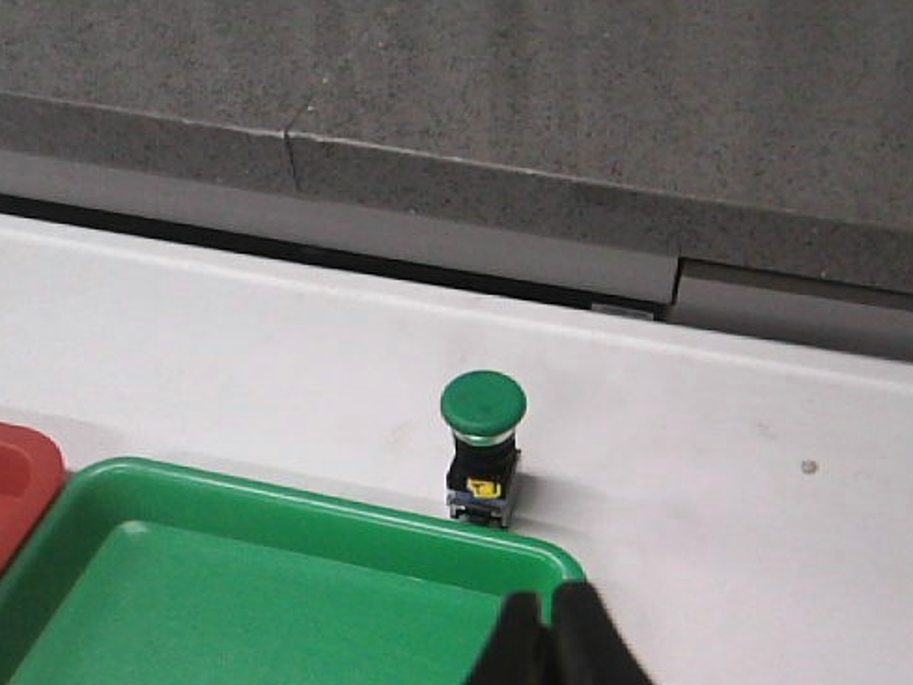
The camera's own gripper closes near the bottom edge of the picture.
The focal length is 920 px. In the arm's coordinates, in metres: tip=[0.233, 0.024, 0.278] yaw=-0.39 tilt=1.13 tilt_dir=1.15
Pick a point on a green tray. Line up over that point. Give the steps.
Green tray: pixel (208, 657)
Going straight down, the gripper lands: below the picture
Offset right in the picture ≈ -0.139 m
Offset up in the picture ≈ 0.145 m
Picture right, in the arm's axes = (cos(yaw), sin(yaw)) = (cos(-0.39), sin(-0.39)) = (0.925, -0.380)
Picture up, in the arm's axes = (-sin(yaw), cos(yaw)) = (0.380, 0.925)
Move = offset right × picture right + offset up × picture up = -0.139 × (0.925, -0.380) + 0.145 × (0.380, 0.925) = (-0.073, 0.187) m
Goal = tip + move = (0.233, 0.024) + (-0.073, 0.187) = (0.160, 0.211) m
Length of the move = √((-0.073)² + 0.187²) = 0.201 m
Lined up already (within 0.02 m)? 0.201 ≥ 0.02, so no
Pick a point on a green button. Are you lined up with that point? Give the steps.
Green button: pixel (482, 402)
Going straight down, the gripper lands: below the picture
Offset right in the picture ≈ -0.021 m
Offset up in the picture ≈ 0.226 m
Picture right, in the arm's axes = (cos(yaw), sin(yaw)) = (cos(-0.39), sin(-0.39)) = (0.925, -0.380)
Picture up, in the arm's axes = (-sin(yaw), cos(yaw)) = (0.380, 0.925)
Move = offset right × picture right + offset up × picture up = -0.021 × (0.925, -0.380) + 0.226 × (0.380, 0.925) = (0.066, 0.217) m
Goal = tip + move = (0.233, 0.024) + (0.066, 0.217) = (0.299, 0.241) m
Length of the move = √(0.066² + 0.217²) = 0.227 m
Lined up (within 0.02 m)? 0.227 ≥ 0.02, so no
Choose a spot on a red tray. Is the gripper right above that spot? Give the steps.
Red tray: pixel (6, 467)
Going straight down, the gripper lands: below the picture
Offset right in the picture ≈ -0.250 m
Offset up in the picture ≈ 0.232 m
Picture right, in the arm's axes = (cos(yaw), sin(yaw)) = (cos(-0.39), sin(-0.39)) = (0.925, -0.380)
Picture up, in the arm's axes = (-sin(yaw), cos(yaw)) = (0.380, 0.925)
Move = offset right × picture right + offset up × picture up = -0.250 × (0.925, -0.380) + 0.232 × (0.380, 0.925) = (-0.143, 0.310) m
Goal = tip + move = (0.233, 0.024) + (-0.143, 0.310) = (0.090, 0.334) m
Length of the move = √((-0.143)² + 0.310²) = 0.341 m
Lined up (within 0.02 m)? 0.341 ≥ 0.02, so no
